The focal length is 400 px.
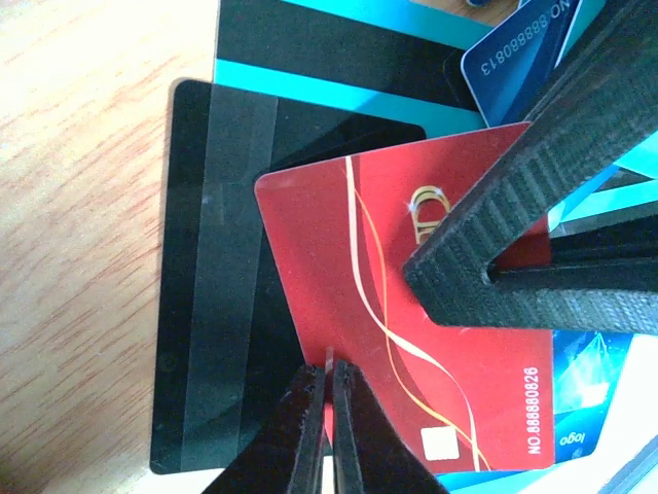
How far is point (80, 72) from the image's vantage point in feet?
0.220

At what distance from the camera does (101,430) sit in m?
0.084

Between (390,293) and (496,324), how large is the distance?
21 mm

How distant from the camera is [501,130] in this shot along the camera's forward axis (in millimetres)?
71

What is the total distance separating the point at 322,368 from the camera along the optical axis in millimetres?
92

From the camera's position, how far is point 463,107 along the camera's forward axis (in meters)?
0.093

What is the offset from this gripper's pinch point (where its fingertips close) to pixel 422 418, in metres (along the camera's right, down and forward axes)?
(0.022, 0.008, 0.001)

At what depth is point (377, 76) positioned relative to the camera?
0.084 m

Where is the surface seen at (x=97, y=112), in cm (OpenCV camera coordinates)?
(-4.0, -2.3, 6.9)

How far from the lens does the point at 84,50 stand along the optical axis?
6.7 centimetres

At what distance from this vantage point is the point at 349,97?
0.084 metres

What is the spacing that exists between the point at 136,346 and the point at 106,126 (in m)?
0.043

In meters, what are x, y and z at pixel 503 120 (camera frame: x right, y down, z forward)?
(0.042, -0.029, 0.094)

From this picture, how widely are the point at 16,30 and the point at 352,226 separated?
0.212 ft

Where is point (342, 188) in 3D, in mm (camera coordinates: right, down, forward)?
(3, -11, 79)

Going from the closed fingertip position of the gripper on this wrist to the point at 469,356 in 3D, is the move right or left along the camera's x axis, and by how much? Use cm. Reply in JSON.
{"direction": "right", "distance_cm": 3.1}

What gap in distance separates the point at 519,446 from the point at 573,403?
0.171 ft

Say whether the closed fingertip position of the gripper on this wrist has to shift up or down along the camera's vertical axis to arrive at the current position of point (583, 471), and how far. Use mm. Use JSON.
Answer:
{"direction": "down", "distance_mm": 52}

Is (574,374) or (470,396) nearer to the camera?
(470,396)

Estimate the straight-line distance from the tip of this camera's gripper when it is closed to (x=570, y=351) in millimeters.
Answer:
81

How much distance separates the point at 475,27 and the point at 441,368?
0.077 metres

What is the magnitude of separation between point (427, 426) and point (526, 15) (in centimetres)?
9.7

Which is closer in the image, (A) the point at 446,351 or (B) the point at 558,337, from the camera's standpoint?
(A) the point at 446,351

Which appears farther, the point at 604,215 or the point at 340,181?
the point at 604,215

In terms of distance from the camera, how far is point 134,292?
7.9 centimetres
